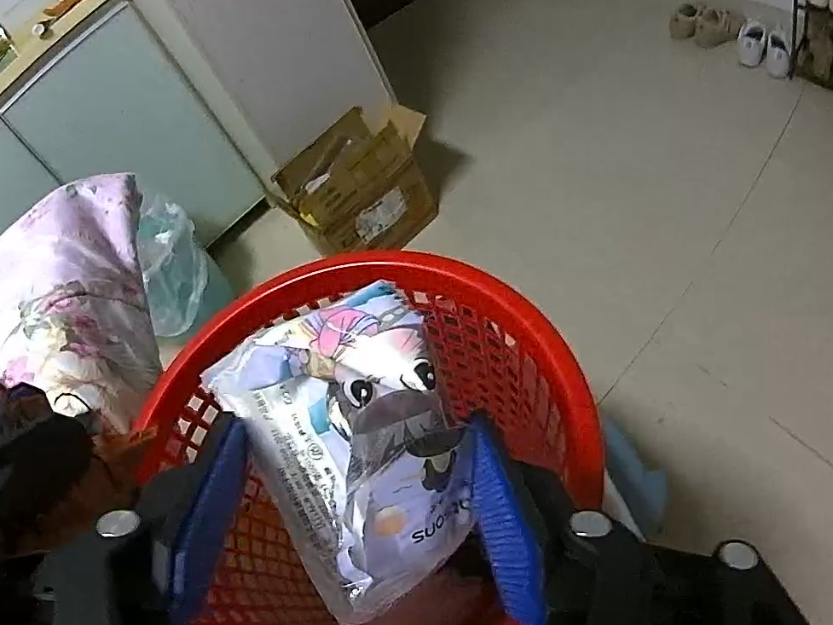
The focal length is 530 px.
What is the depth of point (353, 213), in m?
1.056
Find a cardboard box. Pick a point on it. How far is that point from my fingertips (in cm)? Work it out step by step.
Where the fingertips would meet: pixel (359, 441), depth ≈ 12.9 cm
Cardboard box: pixel (357, 192), depth ≈ 103.7 cm
Ahead = object depth − fingertip depth = 103.7 − 12.9 = 90.8 cm
Right of the fingertips ≈ 0.4 cm
Down from the fingertips ≈ -24.5 cm
Straight-line distance = √(ahead² + right² + down²) = √(90.8² + 0.4² + (-24.5)²) = 94.0 cm
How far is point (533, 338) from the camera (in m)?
0.186
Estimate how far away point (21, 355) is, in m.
0.293
